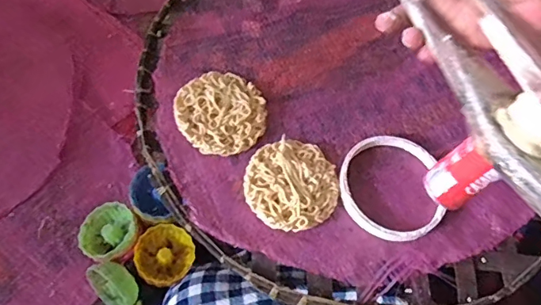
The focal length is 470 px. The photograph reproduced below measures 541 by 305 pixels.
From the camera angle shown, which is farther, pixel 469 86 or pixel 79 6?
pixel 79 6

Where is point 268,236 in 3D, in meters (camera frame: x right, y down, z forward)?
(-0.002, 0.063, 0.354)

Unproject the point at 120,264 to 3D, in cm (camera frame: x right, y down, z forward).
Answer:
(-15.9, 11.8, 50.5)

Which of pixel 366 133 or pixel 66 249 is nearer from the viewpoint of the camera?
pixel 366 133

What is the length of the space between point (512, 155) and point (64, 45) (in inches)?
23.62

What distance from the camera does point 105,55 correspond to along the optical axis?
0.669 metres

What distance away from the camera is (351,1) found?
481 mm

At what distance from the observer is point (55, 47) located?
66.2 cm

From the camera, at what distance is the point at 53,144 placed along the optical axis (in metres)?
0.593

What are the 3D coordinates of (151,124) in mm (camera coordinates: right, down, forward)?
(-96, -22, 385)

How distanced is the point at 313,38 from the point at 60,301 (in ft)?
1.259

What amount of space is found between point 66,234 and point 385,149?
1.234 feet

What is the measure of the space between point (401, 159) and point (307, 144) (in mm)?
81

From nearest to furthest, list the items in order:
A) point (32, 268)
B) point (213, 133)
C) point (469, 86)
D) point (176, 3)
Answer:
point (469, 86) < point (213, 133) < point (176, 3) < point (32, 268)

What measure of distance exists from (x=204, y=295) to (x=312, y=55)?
23.6 centimetres

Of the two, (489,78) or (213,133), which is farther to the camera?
(213,133)

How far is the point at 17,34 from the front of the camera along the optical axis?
26.11 inches

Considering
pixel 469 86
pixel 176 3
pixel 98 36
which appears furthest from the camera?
pixel 98 36

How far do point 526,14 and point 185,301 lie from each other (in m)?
0.331

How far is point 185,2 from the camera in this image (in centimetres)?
44.8

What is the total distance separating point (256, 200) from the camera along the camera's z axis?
35.9 cm

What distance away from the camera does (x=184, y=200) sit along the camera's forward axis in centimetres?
35.8

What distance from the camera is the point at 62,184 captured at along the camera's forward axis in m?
0.575
